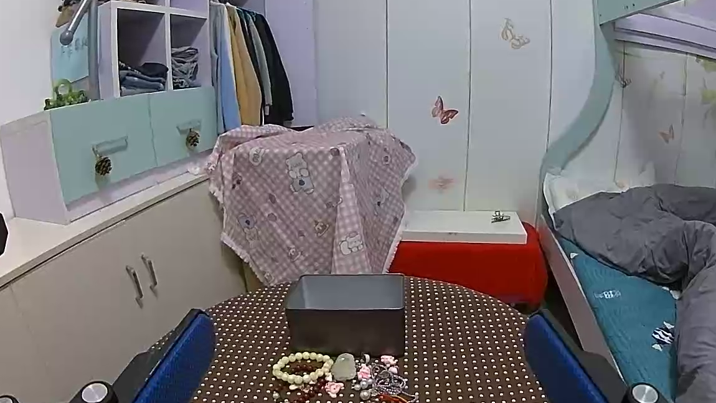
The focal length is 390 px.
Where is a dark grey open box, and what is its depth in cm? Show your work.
Position in the image: (347, 312)
Edge pixels: (286, 315), (405, 315)
Span in pixels = 405 - 286 = 119 px
Physical span ≈ 14.0 cm
Distance from the camera = focal length · physical span / span in pixels = 390 · 14.0 / 119 = 45.9 cm
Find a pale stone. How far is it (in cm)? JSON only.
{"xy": [345, 365], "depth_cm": 42.6}
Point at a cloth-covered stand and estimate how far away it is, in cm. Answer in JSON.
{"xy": [307, 193], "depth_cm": 122.6}
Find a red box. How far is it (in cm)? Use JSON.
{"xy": [469, 255], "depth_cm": 159.0}
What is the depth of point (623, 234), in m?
1.179
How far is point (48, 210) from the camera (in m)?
0.771
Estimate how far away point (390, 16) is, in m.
1.670
